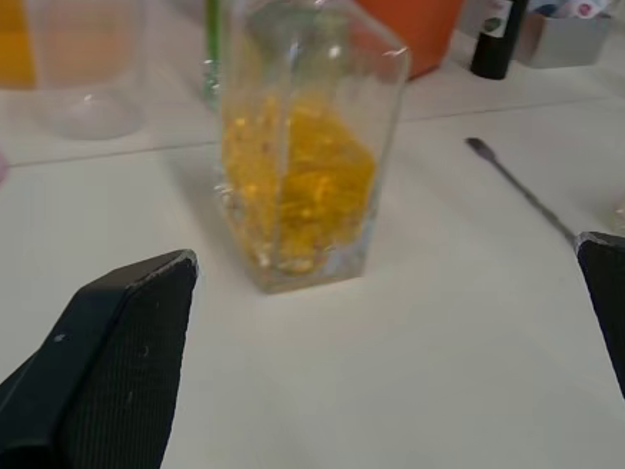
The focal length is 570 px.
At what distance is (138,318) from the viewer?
0.07 metres

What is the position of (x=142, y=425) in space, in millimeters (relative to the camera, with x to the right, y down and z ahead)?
(-22, 25, 75)

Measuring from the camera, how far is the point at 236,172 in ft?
0.86

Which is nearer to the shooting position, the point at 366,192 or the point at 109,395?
the point at 109,395

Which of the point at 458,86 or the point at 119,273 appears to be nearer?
the point at 119,273

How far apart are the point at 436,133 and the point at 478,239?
0.13m

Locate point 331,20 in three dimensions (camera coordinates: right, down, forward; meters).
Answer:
(0.007, -0.082, 0.213)

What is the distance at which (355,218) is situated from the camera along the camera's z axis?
246 millimetres

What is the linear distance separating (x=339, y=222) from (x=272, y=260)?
0.03 metres

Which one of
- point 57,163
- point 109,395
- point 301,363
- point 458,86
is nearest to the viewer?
point 109,395

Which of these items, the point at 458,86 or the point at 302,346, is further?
the point at 458,86

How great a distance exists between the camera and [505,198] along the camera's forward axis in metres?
0.36

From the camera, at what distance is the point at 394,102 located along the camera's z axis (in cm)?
23.0

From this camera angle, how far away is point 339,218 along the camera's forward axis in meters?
0.24

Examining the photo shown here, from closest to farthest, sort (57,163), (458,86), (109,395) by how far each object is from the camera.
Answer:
(109,395) → (57,163) → (458,86)

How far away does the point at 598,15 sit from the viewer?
22.98 inches

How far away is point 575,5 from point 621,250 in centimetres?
59.5

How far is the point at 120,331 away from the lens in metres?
0.07

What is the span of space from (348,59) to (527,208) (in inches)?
7.51

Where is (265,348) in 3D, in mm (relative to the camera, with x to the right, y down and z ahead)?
(-19, 45, 229)

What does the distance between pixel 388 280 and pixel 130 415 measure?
210 mm

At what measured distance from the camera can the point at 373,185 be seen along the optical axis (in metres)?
0.24

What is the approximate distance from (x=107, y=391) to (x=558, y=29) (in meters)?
0.61
